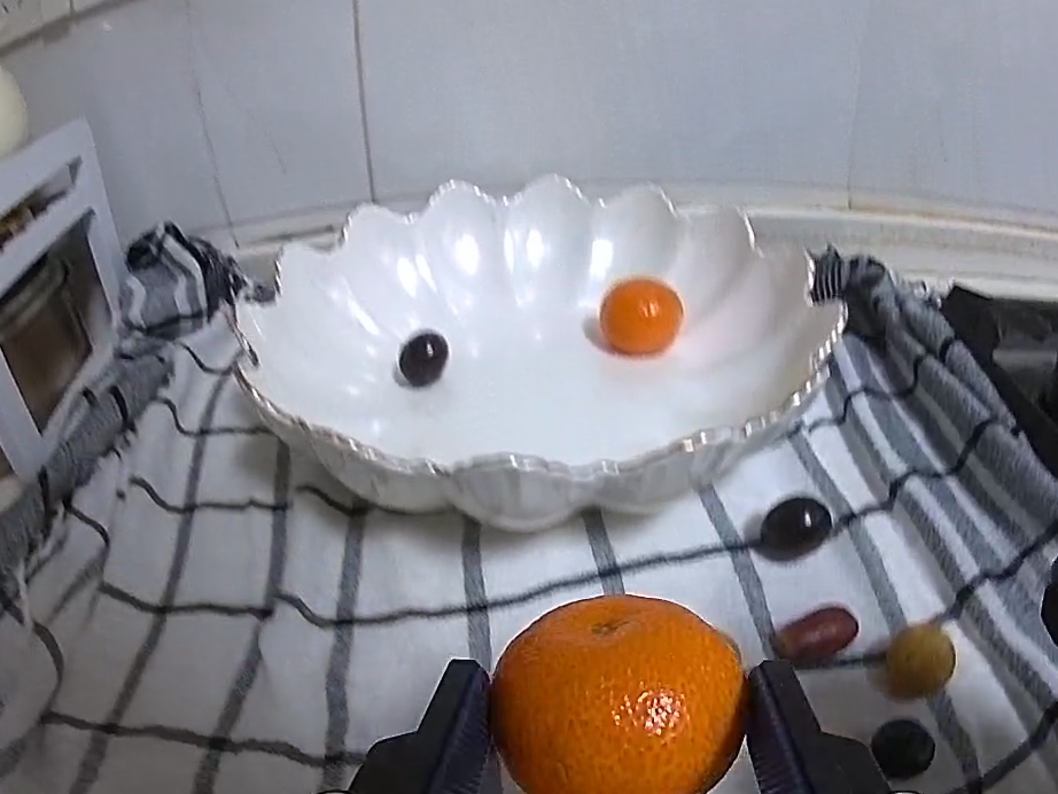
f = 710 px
- If a banner gradually covered the image from the top down, which of the large orange mandarin located at <615, 698> or the small orange fruit located at <640, 314> would be hidden first?
- The small orange fruit
- If the checked cloth located at <181, 640> is the target, which direction of camera turn would worsen the aim, left or right?
- Right
